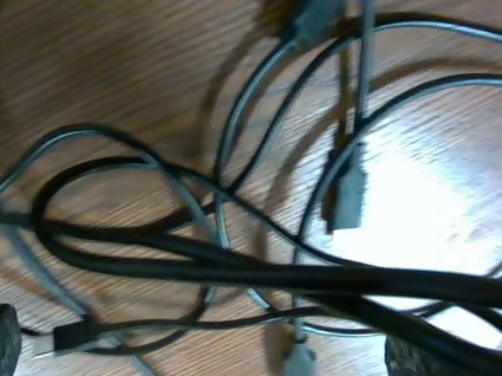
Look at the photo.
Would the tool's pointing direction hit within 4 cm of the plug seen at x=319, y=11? No.
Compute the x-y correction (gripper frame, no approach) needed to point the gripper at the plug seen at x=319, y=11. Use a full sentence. The alignment correction needed for the plug seen at x=319, y=11 in the gripper's frame is 3.4 cm right and 7.1 cm up.
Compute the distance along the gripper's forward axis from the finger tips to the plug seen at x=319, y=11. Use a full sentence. Moving straight along its axis, the tool tip reaches the level of the plug seen at x=319, y=11 after 5.7 cm.
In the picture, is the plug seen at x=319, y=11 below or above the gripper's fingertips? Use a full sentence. In the picture, the plug seen at x=319, y=11 is above the gripper's fingertips.
